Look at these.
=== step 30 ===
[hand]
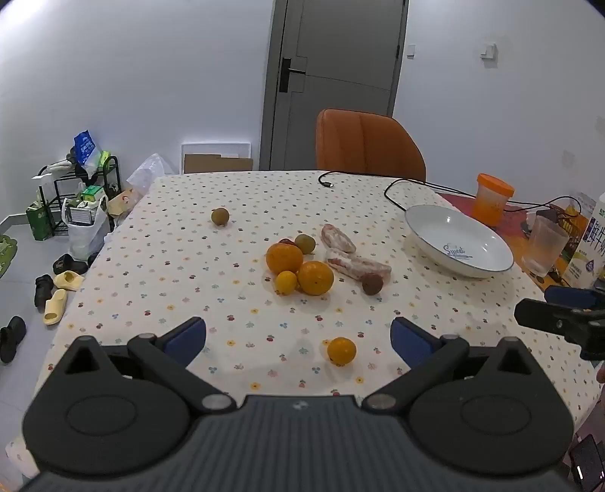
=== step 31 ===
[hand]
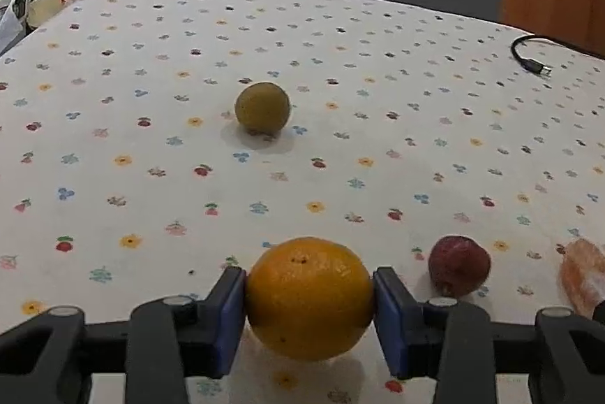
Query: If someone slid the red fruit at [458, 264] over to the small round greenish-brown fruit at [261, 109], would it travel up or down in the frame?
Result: up
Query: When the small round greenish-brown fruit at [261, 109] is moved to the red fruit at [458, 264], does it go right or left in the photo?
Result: right
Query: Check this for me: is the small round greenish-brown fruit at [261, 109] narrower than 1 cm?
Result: No
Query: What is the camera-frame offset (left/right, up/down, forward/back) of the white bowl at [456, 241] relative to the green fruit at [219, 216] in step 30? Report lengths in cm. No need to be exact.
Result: 41 to the right; 3 down; 4 forward
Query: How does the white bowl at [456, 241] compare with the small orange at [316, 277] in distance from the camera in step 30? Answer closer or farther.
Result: farther
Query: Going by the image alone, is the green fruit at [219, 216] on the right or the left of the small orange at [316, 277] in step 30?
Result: left
